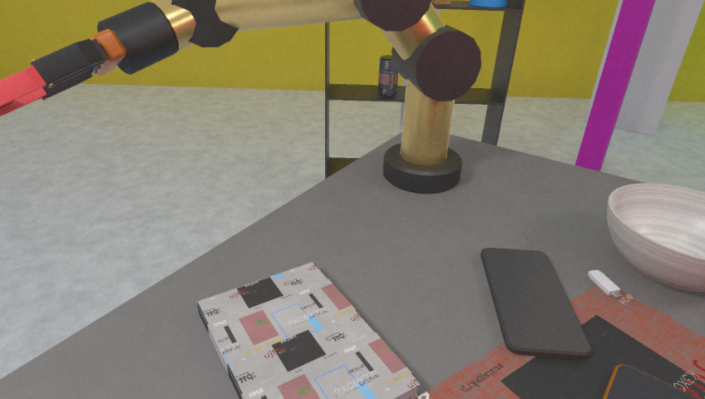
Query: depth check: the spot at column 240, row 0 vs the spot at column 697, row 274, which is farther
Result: the spot at column 240, row 0
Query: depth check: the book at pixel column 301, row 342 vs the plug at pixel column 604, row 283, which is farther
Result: the plug
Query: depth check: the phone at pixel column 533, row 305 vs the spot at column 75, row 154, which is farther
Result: the spot at column 75, row 154
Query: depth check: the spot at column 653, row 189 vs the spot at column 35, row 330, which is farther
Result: the spot at column 35, row 330
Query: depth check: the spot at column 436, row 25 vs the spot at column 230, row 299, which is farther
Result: the spot at column 436, row 25
